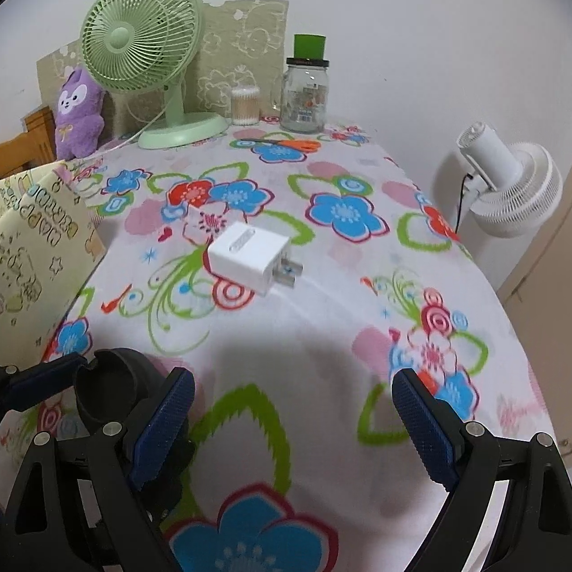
If a photographer sorted just the white fan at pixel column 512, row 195 and the white charger into near and far layers, would the white charger go in the background or the foreground?
(1) the background (2) the foreground
(2)

If the white fan drifted to the right in the image, would it gain clearance from the white charger?
(1) yes (2) no
(1)

Taking x as the pixel column, increasing rightward, which object would argmin over x return: the white charger or the white fan?
(1) the white fan (2) the white charger
(2)

Someone says the white charger is farther from the camera than the white fan. Are they right?
(1) yes (2) no
(2)

